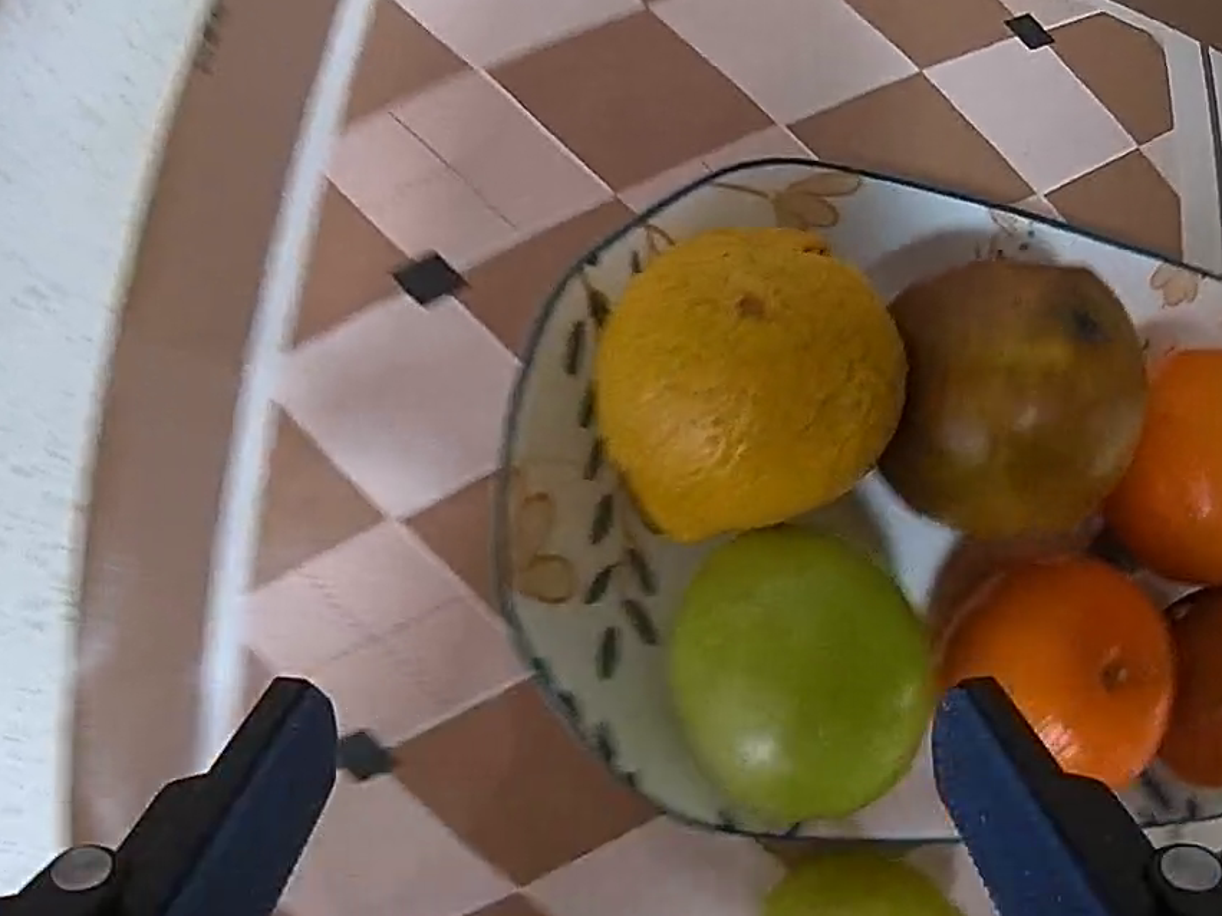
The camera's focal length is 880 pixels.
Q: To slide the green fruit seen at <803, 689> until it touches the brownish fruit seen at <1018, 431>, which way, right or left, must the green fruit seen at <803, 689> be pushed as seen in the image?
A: Right
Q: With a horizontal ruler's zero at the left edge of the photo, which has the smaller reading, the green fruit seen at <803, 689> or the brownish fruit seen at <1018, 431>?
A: The green fruit
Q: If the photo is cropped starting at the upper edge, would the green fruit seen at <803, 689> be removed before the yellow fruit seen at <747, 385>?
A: No
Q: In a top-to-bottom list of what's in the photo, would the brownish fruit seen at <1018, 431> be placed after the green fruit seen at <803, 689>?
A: No
